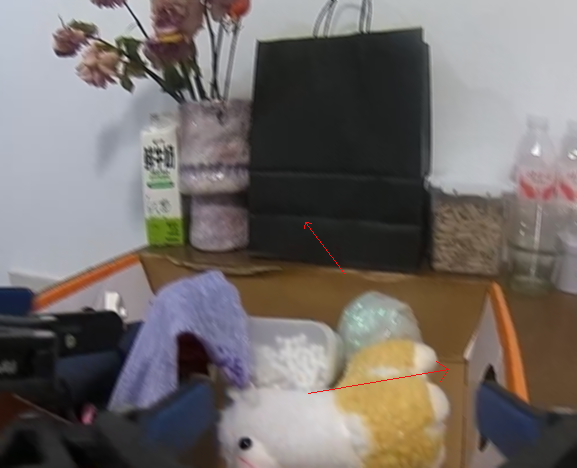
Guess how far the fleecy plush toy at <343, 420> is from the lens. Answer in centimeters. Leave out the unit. 18.0
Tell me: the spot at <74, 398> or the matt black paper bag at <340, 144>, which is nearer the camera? spot at <74, 398>
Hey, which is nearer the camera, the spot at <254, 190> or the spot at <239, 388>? spot at <239, 388>
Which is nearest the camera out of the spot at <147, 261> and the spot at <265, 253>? spot at <147, 261>
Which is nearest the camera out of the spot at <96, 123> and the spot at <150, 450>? spot at <150, 450>
